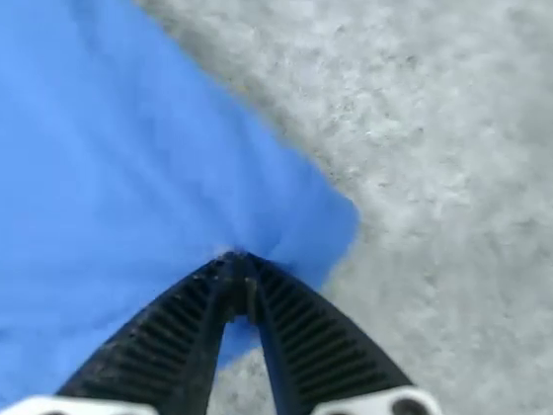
[INFO] the surface at (236, 186) distance to camera: 126 mm
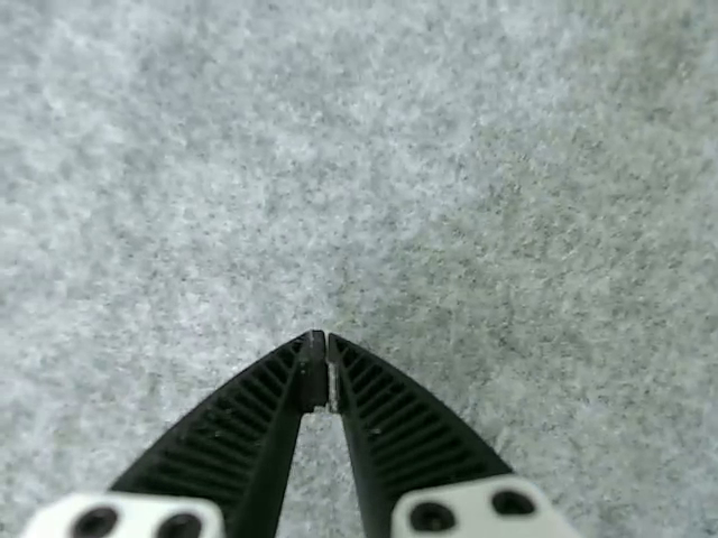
[INFO] the surface at (200, 246) distance to camera: 130 mm
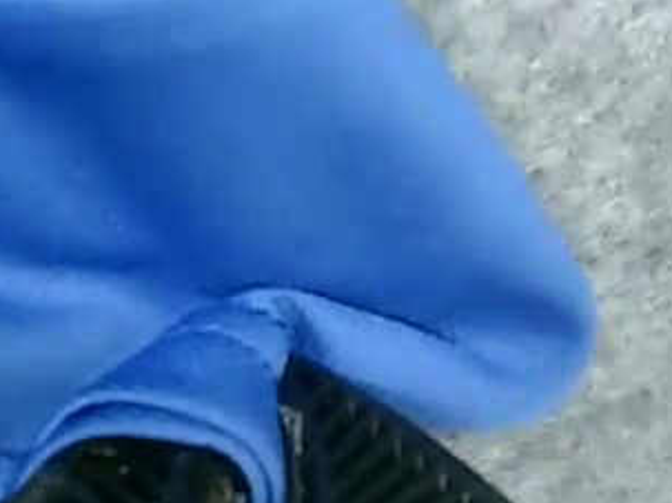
[INFO] the surface at (575, 80) distance to camera: 118 mm
